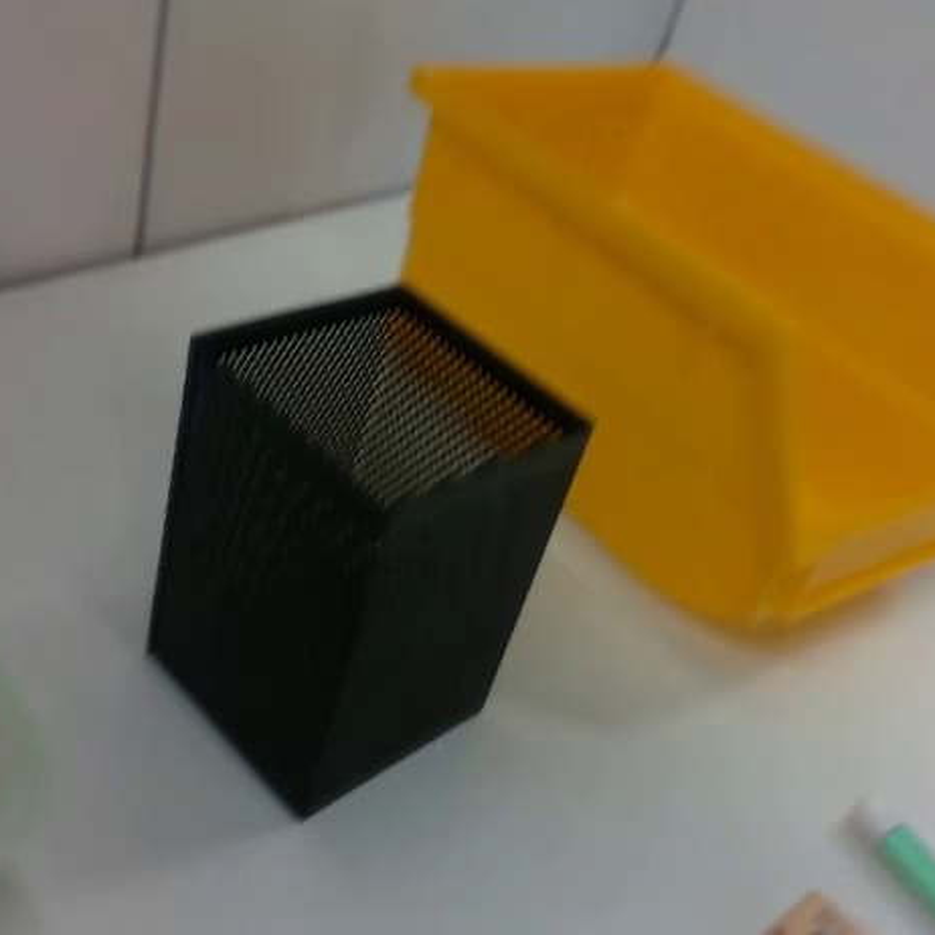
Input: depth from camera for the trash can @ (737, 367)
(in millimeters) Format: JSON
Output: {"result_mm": 365}
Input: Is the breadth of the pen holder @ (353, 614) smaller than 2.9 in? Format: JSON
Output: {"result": false}
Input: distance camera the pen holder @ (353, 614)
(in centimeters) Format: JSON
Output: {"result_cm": 27.5}
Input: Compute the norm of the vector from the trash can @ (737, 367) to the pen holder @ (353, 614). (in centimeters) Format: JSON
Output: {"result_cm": 15.4}
